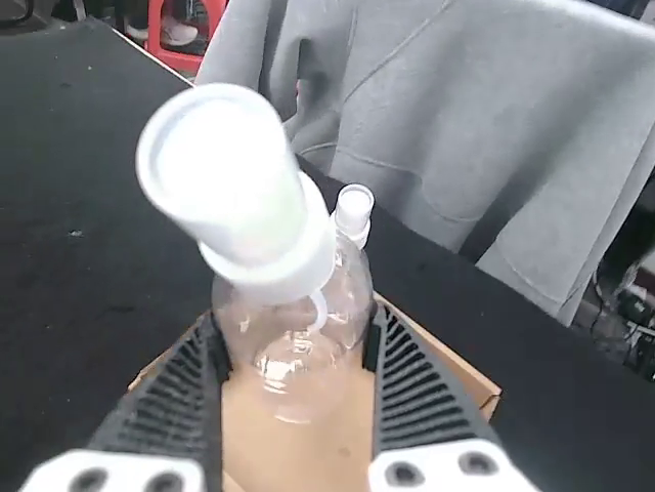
From this vantage point, how far off is point (168, 425)? -> 0.088 m
Does the gap between the lens and point (23, 240) exceed 0.1 m? -> yes
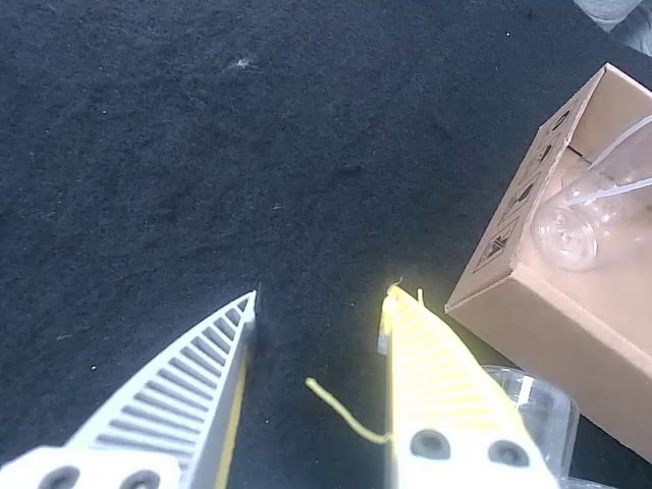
From this vantage point, how far off is point (404, 308)? -> 0.125 m
Does the gap between the lens and point (113, 88) exceed 0.5 m? -> no
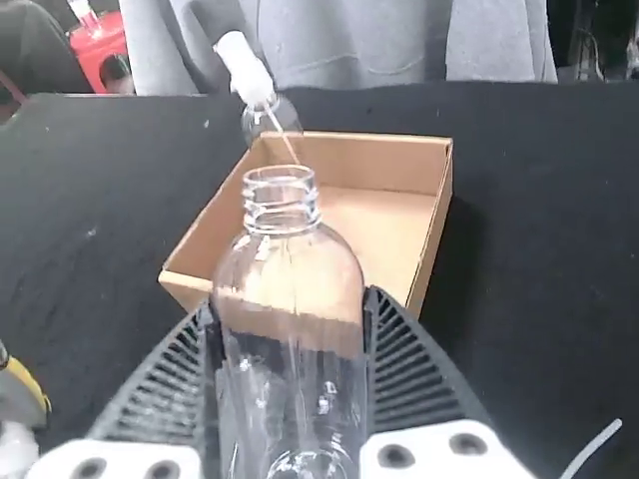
From this vantage point, how far off is the box seen at (399, 221)? -> 0.326 m
Does the gap between the lens and point (340, 422) exceed 0.05 m? -> yes
